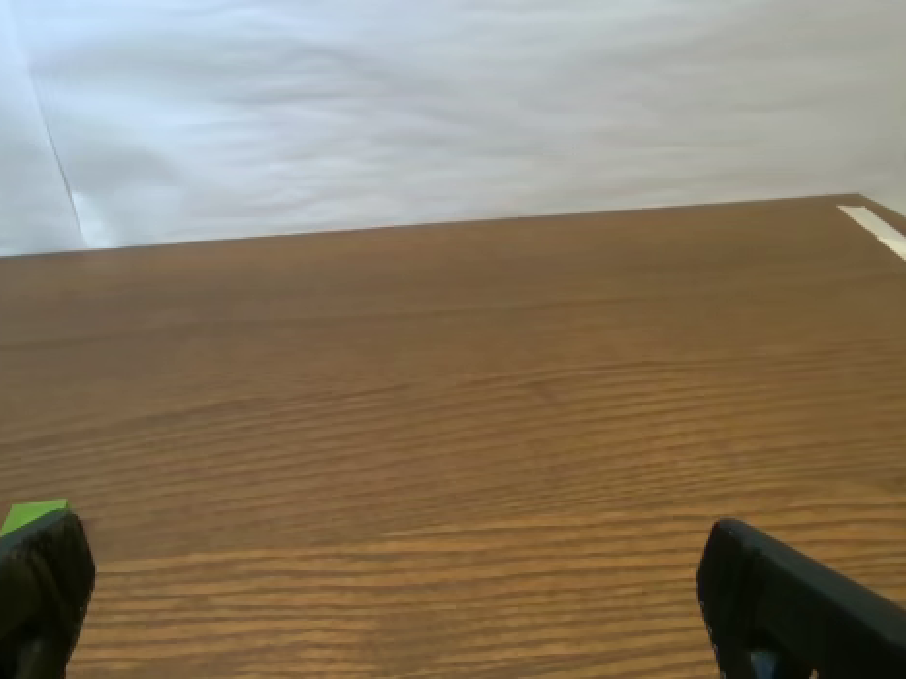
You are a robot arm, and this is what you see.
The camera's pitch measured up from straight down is 56°.
